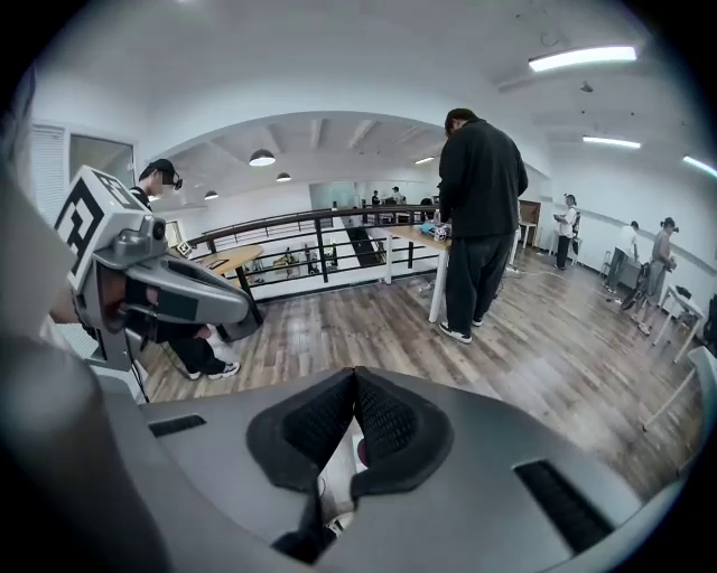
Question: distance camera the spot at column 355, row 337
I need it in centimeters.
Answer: 143.4 cm

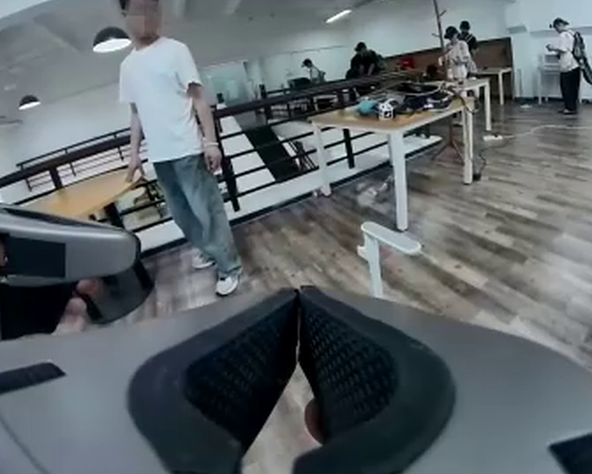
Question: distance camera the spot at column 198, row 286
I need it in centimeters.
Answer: 173.4 cm

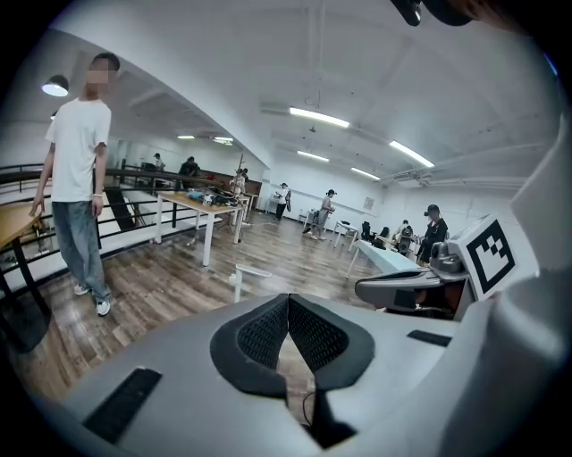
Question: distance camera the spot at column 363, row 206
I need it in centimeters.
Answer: 583.1 cm

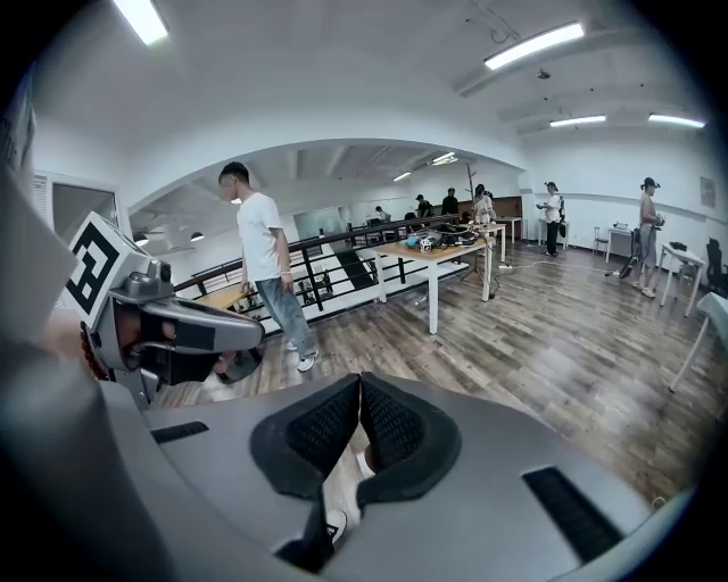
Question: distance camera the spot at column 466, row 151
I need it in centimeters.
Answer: 233.3 cm

